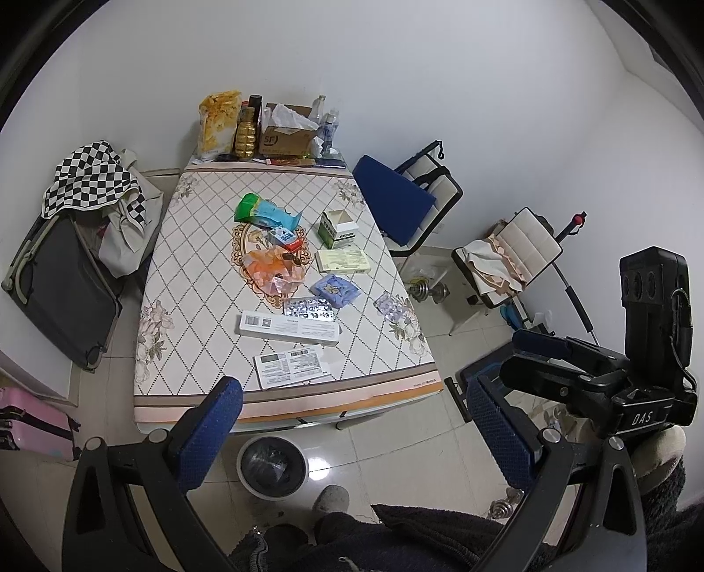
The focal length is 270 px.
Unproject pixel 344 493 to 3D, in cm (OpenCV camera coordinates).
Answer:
(-5.1, 80.2, 94.7)

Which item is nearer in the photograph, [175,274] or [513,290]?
[175,274]

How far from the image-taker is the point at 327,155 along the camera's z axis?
1031mm

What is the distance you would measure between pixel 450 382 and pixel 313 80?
5.620ft

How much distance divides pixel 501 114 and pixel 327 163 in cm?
110.8

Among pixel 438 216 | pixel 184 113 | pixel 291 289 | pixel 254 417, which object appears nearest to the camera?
pixel 254 417

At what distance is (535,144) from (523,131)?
0.171 m

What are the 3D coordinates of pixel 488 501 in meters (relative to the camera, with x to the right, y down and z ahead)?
(0.733, 1.107, 1.088)

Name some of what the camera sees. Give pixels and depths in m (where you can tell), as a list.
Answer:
- long white box (291,327): 0.531 m
- round bin (272,467)
- open white box (338,228): 0.684 m
- orange plastic bag (271,268): 0.605 m
- blister pack (308,307): 0.579 m
- dark suitcase (57,285)

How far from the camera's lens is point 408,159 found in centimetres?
136.6

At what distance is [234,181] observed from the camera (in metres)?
0.748

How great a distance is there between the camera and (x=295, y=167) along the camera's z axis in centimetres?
89.5

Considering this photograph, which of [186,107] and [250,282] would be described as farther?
[186,107]

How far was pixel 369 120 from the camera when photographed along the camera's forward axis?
3.704 ft

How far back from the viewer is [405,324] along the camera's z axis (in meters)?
0.641

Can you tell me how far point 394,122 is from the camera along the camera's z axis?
115.3cm

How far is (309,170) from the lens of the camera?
35.90 inches

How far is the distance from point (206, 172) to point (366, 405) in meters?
0.853
